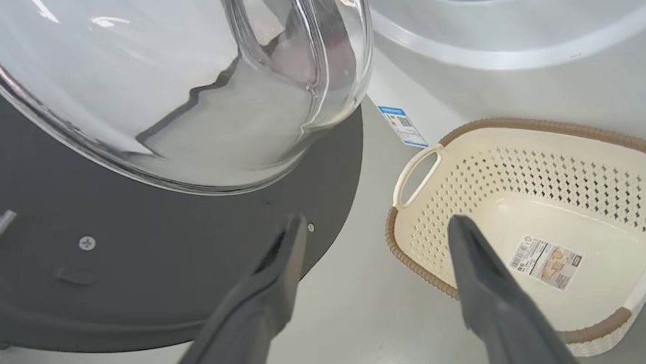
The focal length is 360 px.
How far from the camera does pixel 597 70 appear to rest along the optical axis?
0.300 m

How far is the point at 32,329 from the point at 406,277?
458 mm

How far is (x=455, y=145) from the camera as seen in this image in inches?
19.33

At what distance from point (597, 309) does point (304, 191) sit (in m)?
0.350

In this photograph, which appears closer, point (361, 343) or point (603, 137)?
point (603, 137)

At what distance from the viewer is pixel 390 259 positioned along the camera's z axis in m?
0.590

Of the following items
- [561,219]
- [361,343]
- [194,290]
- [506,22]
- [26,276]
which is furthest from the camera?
[361,343]

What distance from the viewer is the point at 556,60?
323mm

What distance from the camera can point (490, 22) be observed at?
0.357 meters

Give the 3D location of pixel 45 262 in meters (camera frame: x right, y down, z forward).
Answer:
(-0.141, 0.041, 0.197)

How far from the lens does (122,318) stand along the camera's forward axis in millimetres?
212

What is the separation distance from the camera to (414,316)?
506 mm

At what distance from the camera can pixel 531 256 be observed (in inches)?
17.61

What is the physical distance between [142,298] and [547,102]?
419 millimetres

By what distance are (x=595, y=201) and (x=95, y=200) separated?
19.93 inches

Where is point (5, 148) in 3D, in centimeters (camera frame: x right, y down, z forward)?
(-15.8, -1.7, 19.1)

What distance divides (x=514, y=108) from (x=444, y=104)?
11.2 centimetres

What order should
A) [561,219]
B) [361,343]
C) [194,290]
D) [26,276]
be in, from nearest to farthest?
[26,276] → [194,290] → [561,219] → [361,343]

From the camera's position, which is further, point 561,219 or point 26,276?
point 561,219

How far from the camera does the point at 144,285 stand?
0.221 metres

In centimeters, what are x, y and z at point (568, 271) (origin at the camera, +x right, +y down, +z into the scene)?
(29.8, 11.0, 40.6)

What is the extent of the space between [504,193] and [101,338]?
0.510m

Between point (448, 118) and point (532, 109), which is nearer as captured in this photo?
point (532, 109)
